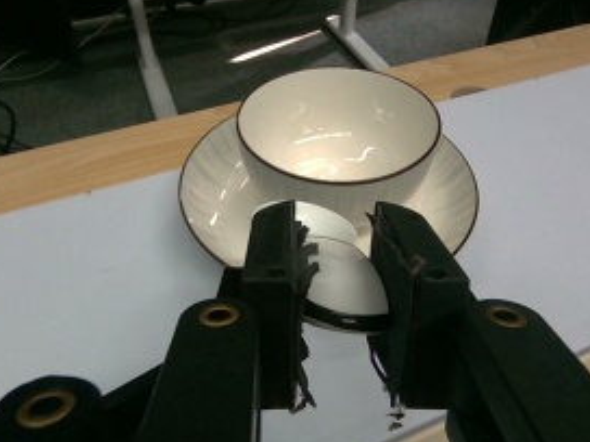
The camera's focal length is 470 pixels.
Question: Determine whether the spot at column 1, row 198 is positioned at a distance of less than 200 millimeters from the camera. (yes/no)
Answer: no

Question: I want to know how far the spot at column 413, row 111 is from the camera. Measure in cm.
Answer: 28.4

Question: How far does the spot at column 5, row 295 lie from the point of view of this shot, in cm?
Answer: 26.9

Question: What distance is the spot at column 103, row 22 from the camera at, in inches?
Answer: 72.1

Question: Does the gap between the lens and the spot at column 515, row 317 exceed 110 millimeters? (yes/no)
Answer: no

